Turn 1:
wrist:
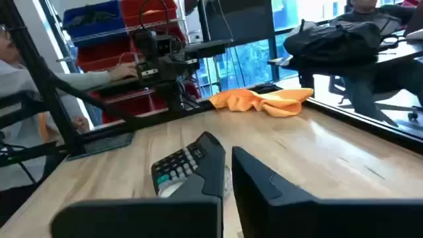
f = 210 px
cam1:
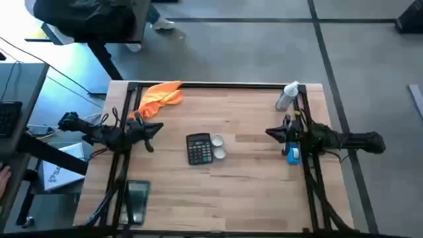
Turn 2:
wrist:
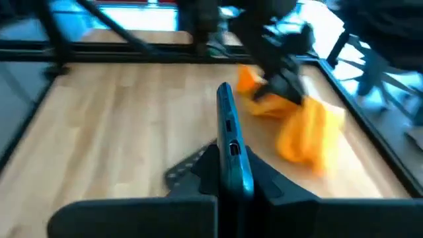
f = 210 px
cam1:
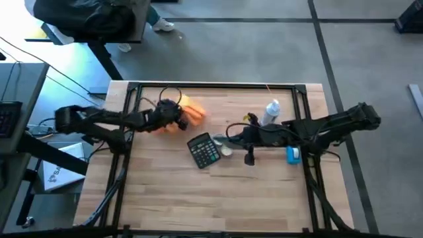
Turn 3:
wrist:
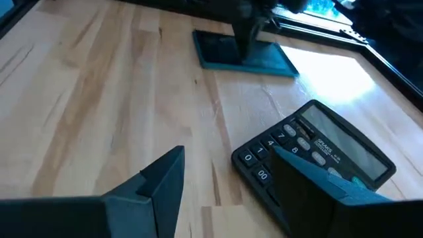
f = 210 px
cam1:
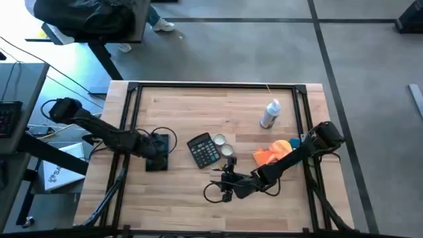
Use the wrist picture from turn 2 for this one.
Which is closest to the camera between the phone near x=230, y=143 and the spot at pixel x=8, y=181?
Checking the phone near x=230, y=143 against the spot at pixel x=8, y=181, the one with less depth is the phone near x=230, y=143.

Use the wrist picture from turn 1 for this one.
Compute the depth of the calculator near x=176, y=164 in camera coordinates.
The distance from the camera to the calculator near x=176, y=164 is 419 millimetres.

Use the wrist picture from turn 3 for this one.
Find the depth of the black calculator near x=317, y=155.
The depth of the black calculator near x=317, y=155 is 235 millimetres.

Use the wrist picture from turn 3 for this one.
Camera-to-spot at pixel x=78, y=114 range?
The camera is separated from the spot at pixel x=78, y=114 by 230 millimetres.

